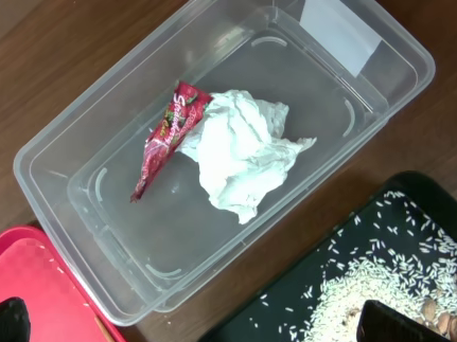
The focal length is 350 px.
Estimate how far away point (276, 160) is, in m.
0.335
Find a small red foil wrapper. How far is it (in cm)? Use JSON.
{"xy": [182, 115], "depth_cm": 35.6}
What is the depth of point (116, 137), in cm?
39.3
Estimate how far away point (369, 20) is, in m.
0.279
